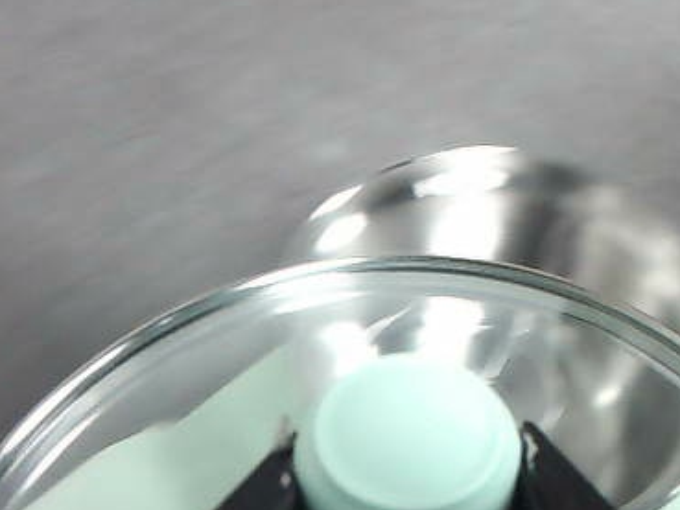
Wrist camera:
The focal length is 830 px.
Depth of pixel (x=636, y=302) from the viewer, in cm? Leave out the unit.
32.3
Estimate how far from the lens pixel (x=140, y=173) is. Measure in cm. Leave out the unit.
50.6
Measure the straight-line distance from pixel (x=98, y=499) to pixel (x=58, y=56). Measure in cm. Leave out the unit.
45.7
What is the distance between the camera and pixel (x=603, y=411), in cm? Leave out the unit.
18.7
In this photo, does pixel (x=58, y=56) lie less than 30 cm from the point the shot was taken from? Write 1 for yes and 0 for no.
0
